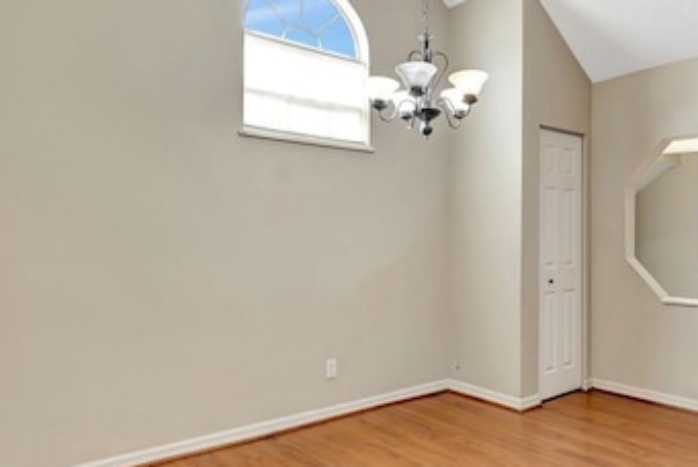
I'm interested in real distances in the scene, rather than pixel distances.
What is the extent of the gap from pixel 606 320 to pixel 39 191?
400cm

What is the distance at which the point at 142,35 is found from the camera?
338cm

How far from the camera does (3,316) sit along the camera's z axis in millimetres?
2975

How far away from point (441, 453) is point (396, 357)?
1120 mm

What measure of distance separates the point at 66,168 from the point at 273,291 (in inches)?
53.0

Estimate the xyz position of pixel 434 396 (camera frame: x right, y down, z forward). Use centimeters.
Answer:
(72, 132, 439)

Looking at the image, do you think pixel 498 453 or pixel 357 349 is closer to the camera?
pixel 498 453

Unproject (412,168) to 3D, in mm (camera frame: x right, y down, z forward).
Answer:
(530, -503, 4380)

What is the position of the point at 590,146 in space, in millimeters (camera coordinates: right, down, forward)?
(2065, -736, 4492)

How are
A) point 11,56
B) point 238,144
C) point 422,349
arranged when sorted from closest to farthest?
point 11,56
point 238,144
point 422,349

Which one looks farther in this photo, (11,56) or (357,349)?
(357,349)

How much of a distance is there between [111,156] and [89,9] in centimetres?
78

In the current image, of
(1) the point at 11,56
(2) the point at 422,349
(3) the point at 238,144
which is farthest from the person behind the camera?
(2) the point at 422,349

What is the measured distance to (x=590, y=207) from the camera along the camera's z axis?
447 centimetres

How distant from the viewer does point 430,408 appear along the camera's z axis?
4.08 metres

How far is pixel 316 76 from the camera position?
4.08 m

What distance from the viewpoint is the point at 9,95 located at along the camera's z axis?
119 inches

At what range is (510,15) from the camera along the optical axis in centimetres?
407

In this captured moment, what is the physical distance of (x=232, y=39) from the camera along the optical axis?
12.0 feet

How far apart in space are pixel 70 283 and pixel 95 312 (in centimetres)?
19

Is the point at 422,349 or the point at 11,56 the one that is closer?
the point at 11,56

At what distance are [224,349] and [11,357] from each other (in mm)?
1061

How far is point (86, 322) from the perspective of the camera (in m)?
3.17
